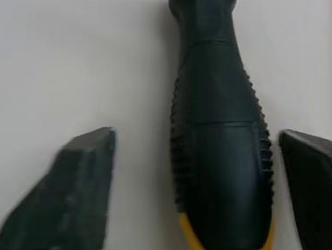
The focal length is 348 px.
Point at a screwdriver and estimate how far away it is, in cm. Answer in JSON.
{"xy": [220, 142], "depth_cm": 8.3}
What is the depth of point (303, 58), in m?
0.115
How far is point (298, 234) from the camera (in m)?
0.089
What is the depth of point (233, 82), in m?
0.093
